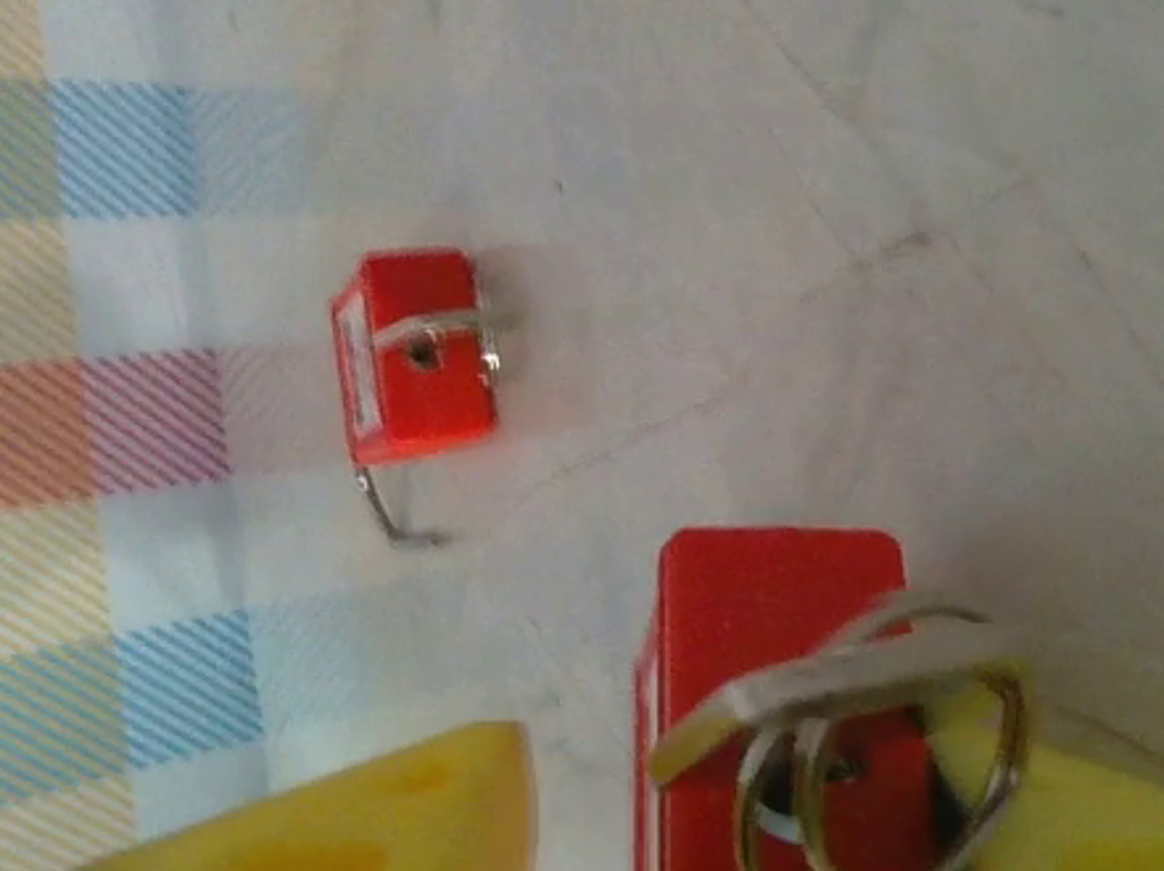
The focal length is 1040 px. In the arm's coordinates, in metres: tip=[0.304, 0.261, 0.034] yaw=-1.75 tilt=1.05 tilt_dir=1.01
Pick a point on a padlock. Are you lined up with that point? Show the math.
Padlock: at (740, 592)
Going straight down, the gripper lands at: (928, 707)
Error right in the image ≈ 0.004 m
Error up in the image ≈ 0.018 m
Image right, in the arm's axes = (cos(yaw), sin(yaw)) = (cos(-1.75), sin(-1.75)) = (-0.178, -0.984)
Image up, in the arm's axes = (-sin(yaw), cos(yaw)) = (0.984, -0.178)
Move = error right * image right + error up * image up = 0.004 * (-0.178, -0.984) + 0.018 * (0.984, -0.178) = (0.017, -0.007) m
Goal = tip + move = (0.304, 0.261) + (0.017, -0.007) = (0.321, 0.254) m
Length of the move = sqrt(0.017^2 + (-0.007)^2) = 0.018 m
Lined up (within 0.02 m)? 0.018 < 0.02, so yes
